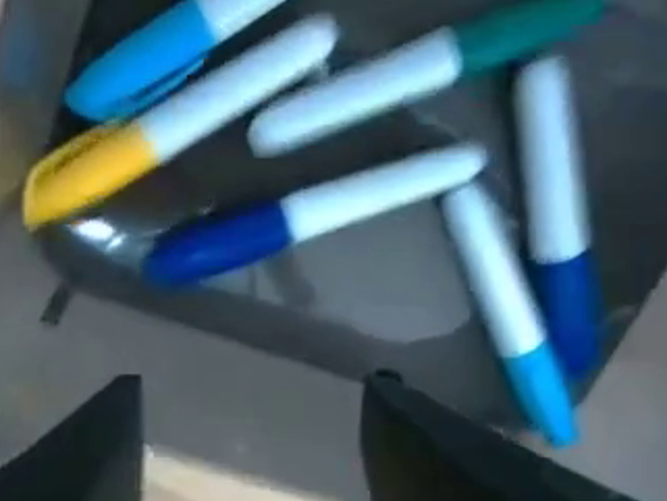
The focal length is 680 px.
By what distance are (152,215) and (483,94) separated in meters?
0.094

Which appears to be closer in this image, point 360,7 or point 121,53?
point 121,53

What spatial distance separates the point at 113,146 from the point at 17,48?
3.7cm

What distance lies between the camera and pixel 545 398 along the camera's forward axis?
0.686 feet

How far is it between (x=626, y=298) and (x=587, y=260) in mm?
23

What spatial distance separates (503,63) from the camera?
7.34 inches

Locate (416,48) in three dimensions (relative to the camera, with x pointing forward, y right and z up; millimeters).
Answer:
(183, 20, 51)

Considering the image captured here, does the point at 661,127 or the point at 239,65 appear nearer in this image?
the point at 239,65

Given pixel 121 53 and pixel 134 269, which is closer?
pixel 121 53

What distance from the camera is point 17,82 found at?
167 mm

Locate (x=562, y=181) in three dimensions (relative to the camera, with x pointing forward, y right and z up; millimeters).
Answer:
(197, 59, 18)

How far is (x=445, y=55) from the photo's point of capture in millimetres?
182

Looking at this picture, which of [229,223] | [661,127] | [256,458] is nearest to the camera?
[256,458]

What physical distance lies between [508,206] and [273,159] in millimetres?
68

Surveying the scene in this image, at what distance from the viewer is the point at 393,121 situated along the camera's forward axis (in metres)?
0.191

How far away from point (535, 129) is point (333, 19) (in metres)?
0.060

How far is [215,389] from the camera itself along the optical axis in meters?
0.179

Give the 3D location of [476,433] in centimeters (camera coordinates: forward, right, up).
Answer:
(8.8, 1.7, -2.3)

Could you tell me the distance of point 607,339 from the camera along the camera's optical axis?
21.8cm

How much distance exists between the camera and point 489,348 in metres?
0.216

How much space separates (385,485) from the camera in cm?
9.9

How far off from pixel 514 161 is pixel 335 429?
89 millimetres

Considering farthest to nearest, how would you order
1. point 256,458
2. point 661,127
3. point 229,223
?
1. point 661,127
2. point 229,223
3. point 256,458
